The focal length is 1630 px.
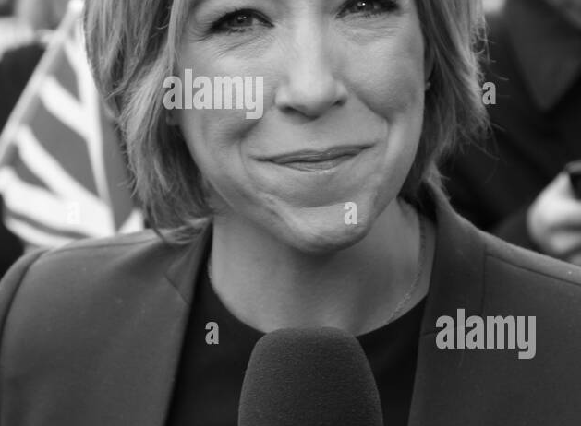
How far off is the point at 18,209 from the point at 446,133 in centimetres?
102

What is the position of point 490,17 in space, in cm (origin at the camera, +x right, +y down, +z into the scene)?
(32, -31, 259)

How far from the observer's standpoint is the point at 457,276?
1.61 metres

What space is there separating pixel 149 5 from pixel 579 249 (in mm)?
848

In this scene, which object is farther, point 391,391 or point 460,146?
point 460,146

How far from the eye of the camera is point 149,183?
5.66 feet

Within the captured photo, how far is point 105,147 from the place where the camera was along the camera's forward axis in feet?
8.24

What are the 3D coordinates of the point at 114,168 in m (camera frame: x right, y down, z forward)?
(-0.27, -0.07, 2.47)

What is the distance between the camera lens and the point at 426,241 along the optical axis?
1.69 metres

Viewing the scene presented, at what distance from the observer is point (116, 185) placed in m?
2.45

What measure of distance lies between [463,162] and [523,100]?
0.14 meters

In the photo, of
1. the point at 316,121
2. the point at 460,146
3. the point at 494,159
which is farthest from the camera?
the point at 494,159

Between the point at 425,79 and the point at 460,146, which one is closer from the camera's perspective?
the point at 425,79

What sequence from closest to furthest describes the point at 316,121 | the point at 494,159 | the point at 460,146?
the point at 316,121 → the point at 460,146 → the point at 494,159

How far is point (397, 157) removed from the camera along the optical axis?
59.5 inches

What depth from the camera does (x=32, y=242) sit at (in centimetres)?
253

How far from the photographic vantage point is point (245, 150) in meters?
1.53

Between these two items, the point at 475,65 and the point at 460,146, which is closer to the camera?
the point at 475,65

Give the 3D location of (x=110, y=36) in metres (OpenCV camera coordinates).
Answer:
(-0.18, -0.18, 1.65)

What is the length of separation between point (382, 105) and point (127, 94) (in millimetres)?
312

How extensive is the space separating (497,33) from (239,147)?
1078 millimetres

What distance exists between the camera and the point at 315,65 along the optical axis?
57.5 inches

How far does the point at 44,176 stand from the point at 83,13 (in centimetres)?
83
